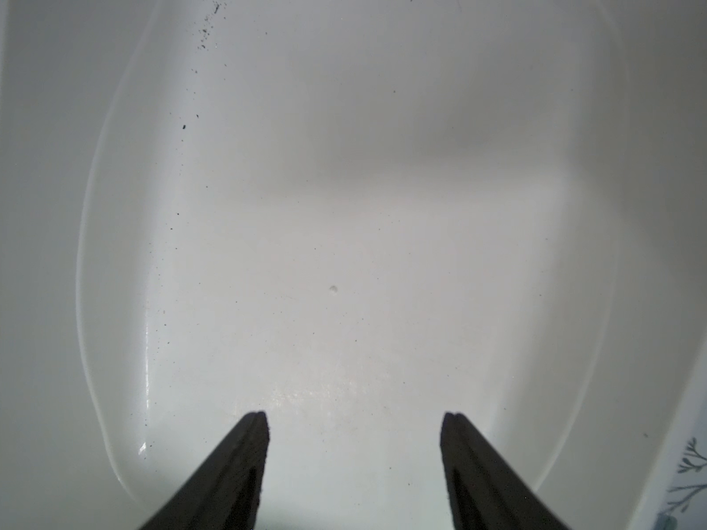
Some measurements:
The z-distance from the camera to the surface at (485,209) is 206 millimeters.
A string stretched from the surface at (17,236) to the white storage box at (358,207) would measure 194 millimeters.
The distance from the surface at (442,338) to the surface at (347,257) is 90 millimeters.
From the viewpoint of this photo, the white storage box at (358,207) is 213 millimeters away.
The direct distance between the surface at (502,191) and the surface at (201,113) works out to 221 millimeters.
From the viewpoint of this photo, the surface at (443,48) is 196 millimeters away.
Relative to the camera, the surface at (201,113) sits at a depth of 216 millimeters.
